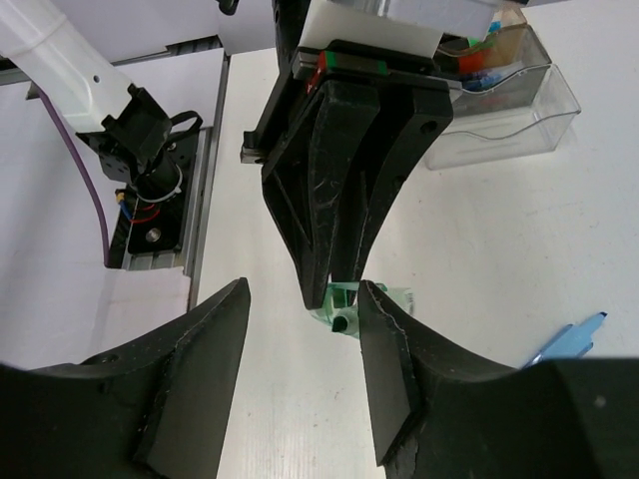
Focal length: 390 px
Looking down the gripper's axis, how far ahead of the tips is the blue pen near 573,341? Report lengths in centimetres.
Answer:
About 7.4 centimetres, forward only.
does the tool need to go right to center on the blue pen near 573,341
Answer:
Yes.
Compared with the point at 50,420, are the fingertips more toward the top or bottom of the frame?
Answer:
The fingertips are closer to the top edge than the point at 50,420.
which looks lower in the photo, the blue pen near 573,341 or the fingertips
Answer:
The blue pen near 573,341 is lower in the photo.
